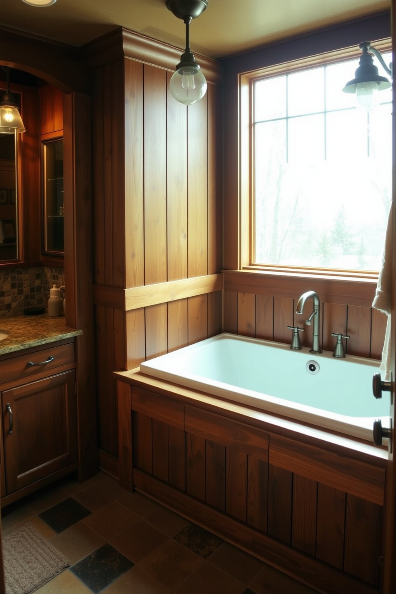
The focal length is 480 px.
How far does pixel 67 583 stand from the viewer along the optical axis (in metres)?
1.89

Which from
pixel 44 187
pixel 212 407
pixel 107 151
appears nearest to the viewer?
pixel 212 407

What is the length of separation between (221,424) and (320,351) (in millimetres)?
818

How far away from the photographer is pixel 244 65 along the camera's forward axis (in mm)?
2734

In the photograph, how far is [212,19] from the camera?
7.23ft

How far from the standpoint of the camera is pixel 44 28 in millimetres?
2221

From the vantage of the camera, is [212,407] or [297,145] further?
[297,145]

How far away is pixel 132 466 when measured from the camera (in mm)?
2494

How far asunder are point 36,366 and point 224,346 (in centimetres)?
110

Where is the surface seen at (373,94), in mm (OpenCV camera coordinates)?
(753, -870, 2043)

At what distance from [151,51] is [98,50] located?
0.26 m

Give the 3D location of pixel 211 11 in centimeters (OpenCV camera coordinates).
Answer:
(6, -127, 211)

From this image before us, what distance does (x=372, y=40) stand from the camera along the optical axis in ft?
7.43

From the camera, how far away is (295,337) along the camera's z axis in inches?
104

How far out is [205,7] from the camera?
6.67 feet

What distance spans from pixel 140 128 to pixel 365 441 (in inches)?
70.2

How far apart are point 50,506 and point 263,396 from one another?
1253 mm

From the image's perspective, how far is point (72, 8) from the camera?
204cm

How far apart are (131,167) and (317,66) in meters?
1.17

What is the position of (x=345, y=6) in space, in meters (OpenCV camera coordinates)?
(0.67, -1.32, 2.15)

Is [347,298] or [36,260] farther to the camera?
[36,260]

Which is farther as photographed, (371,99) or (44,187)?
(44,187)

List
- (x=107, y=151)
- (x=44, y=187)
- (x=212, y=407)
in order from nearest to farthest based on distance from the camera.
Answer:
1. (x=212, y=407)
2. (x=107, y=151)
3. (x=44, y=187)
